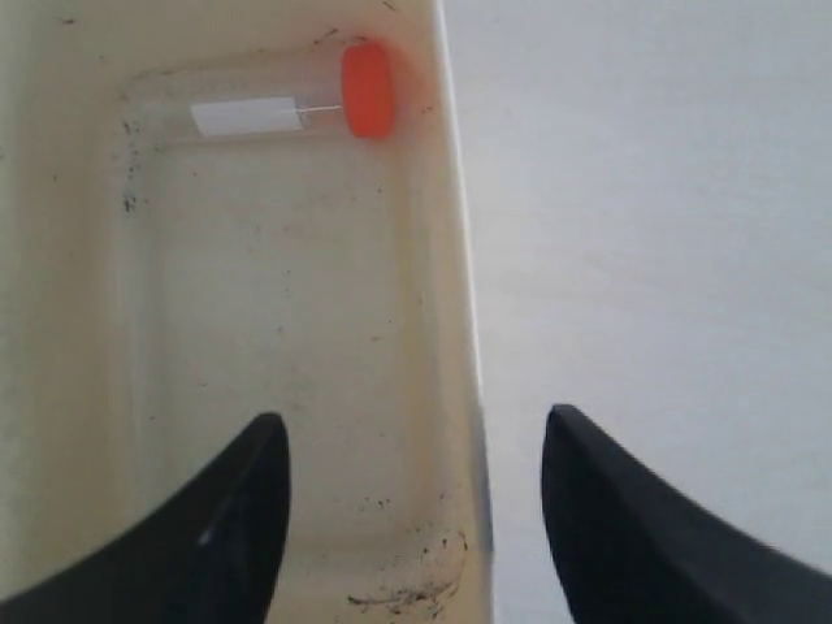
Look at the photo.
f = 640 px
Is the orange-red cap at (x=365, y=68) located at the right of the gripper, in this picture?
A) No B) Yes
A) No
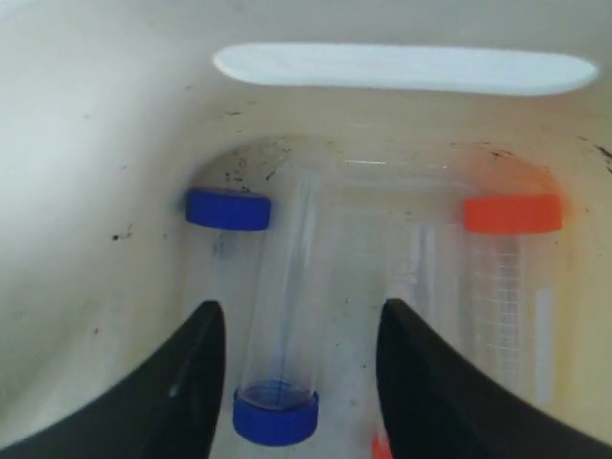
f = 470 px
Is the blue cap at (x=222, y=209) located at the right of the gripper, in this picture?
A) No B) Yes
A) No
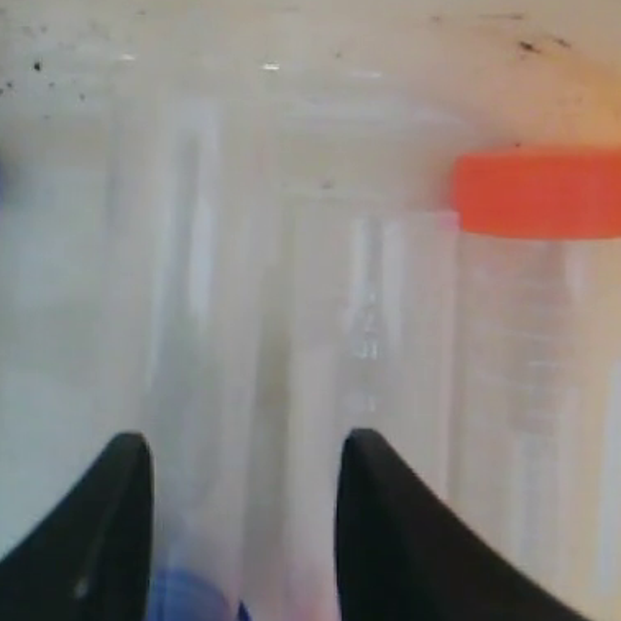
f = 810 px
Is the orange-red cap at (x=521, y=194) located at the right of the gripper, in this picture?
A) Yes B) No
A) Yes
